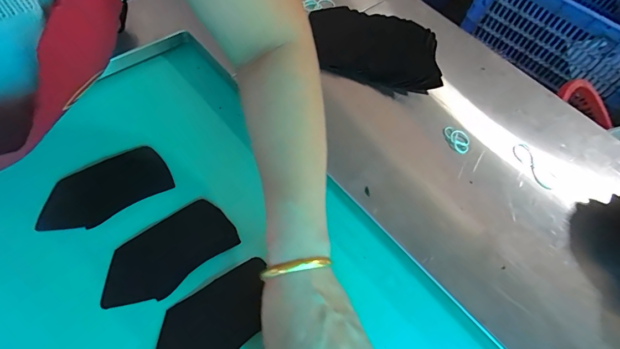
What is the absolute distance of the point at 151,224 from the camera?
0.385m

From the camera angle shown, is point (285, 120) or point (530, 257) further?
point (530, 257)

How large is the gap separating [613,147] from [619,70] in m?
0.884

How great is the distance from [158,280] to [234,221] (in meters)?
0.092

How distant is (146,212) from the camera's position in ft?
1.279

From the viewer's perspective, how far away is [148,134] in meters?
0.441

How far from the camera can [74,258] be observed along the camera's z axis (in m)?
0.354

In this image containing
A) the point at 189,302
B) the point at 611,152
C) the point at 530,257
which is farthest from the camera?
the point at 611,152

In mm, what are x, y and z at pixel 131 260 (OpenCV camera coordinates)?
(-177, 86, 363)

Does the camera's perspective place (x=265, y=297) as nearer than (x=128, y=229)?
Yes

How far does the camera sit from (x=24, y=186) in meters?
0.379

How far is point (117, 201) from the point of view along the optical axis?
1.286 ft

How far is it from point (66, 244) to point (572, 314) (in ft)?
1.653

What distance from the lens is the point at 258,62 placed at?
0.310m

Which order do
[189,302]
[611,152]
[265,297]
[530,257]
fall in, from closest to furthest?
[265,297], [189,302], [530,257], [611,152]

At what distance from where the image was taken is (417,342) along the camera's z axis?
0.358 m

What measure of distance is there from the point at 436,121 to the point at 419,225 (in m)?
0.149

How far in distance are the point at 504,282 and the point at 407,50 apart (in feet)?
1.008

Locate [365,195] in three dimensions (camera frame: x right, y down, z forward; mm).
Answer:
(60, 23, 397)

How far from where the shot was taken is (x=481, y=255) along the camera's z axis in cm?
38.6

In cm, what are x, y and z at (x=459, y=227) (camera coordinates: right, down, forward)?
(16.5, 5.8, 40.1)

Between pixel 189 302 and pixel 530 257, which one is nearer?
pixel 189 302

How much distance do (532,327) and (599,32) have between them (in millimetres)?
1135
